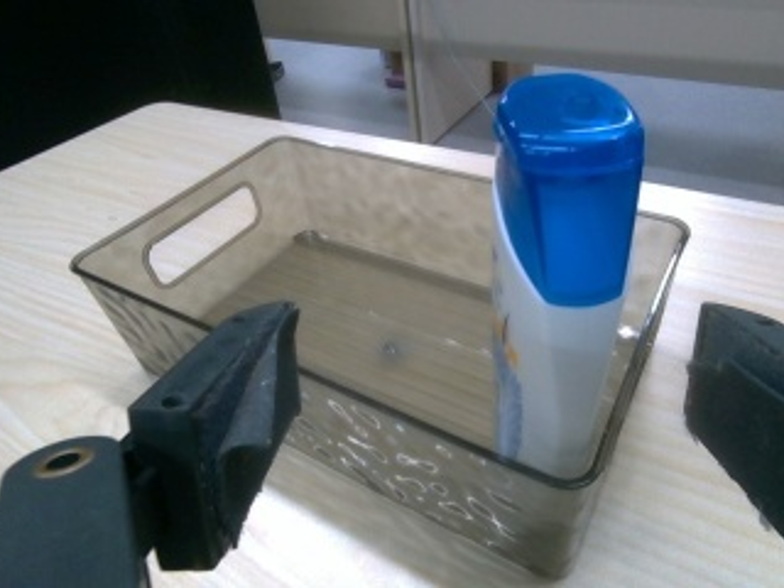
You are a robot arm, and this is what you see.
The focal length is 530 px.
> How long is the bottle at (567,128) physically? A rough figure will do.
12 cm
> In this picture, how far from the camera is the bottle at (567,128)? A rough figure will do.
12 cm
